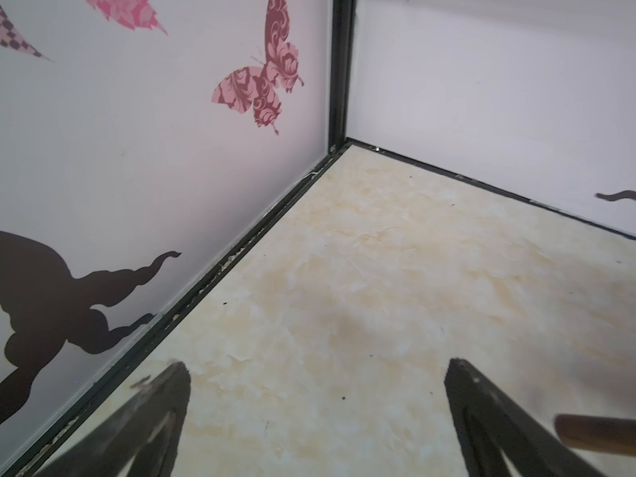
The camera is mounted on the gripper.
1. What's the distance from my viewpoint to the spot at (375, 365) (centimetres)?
28.5 cm or so.
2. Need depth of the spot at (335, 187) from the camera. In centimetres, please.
That's 46.8 cm.
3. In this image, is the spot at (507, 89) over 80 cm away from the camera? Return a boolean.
false
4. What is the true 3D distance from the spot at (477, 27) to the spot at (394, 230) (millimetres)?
307 mm
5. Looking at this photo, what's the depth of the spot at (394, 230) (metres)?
About 0.403 m from the camera.
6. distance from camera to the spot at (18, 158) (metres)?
0.198 m.
